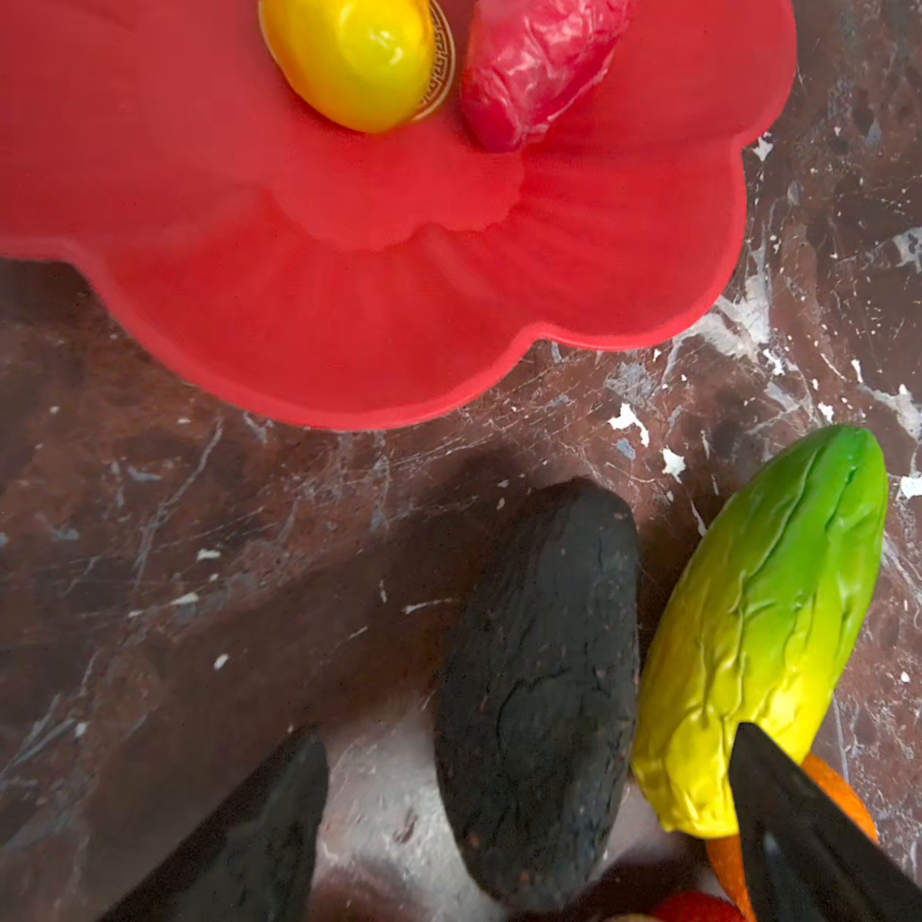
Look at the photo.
In image coordinates, the gripper lies on the following side of the red flower-shaped fruit bowl located at (x=338, y=273): right.
the on-screen vertical direction for getting the rough dark avocado-like fruit located at (x=538, y=686) to the red flower-shaped fruit bowl located at (x=338, y=273) is up
The horizontal direction the rough dark avocado-like fruit located at (x=538, y=686) must move in the image to reach the red flower-shaped fruit bowl located at (x=338, y=273) is left.
